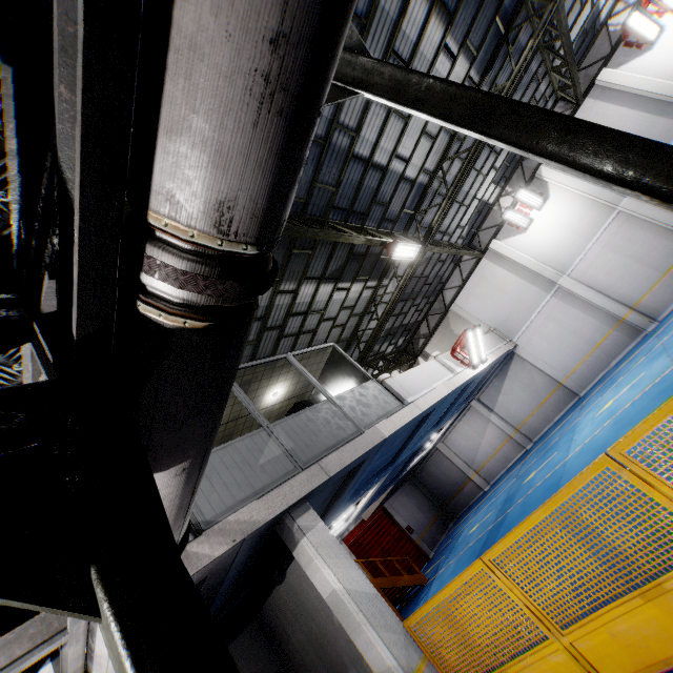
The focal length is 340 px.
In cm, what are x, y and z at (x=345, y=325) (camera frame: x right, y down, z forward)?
(39, -49, 1480)

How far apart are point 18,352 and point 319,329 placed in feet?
39.2

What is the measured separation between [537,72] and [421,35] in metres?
7.99

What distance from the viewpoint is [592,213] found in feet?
51.0

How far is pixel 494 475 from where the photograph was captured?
20.4m

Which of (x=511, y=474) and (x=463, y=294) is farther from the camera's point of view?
(x=463, y=294)

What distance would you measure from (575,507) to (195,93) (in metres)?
4.38

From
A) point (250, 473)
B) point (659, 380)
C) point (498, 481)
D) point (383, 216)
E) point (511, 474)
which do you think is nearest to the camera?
point (250, 473)

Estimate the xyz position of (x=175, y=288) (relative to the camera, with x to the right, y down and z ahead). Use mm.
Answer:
(-502, -149, 1046)

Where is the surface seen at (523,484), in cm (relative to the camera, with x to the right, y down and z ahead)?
(748, 592, 1348)

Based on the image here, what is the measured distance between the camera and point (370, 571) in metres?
17.6

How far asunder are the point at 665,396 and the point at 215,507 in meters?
9.87

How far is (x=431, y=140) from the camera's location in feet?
36.8

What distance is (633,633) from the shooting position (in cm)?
320

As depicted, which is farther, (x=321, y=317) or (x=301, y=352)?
(x=321, y=317)

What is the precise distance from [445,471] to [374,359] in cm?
945

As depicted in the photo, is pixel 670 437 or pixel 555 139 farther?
pixel 670 437

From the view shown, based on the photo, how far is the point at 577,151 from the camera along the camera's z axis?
3.67m

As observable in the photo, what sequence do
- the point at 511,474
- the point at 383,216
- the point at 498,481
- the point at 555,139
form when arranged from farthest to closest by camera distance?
the point at 498,481 > the point at 511,474 > the point at 383,216 > the point at 555,139

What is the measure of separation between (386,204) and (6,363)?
11.4m

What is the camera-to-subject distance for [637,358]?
506 inches

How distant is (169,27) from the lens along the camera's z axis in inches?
29.9

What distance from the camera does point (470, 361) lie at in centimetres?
1322
